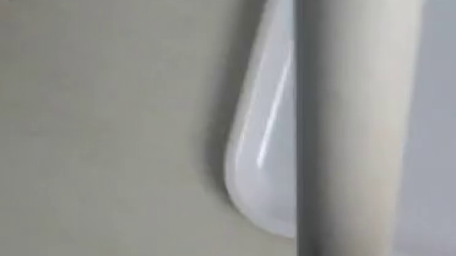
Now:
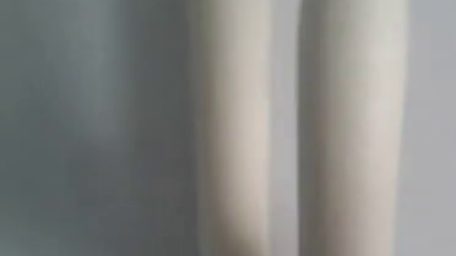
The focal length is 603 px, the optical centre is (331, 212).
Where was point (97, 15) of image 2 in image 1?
out of view
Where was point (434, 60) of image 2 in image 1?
out of view
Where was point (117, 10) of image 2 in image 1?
out of view
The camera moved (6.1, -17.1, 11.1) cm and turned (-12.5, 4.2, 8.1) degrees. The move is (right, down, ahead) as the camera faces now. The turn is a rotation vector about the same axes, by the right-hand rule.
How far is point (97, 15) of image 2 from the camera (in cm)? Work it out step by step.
Same point in image 1: out of view, so can't triangulate
Depth: about 11.5 cm
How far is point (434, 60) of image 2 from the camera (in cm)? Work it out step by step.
Same point in image 1: out of view, so can't triangulate
Depth: about 12.2 cm
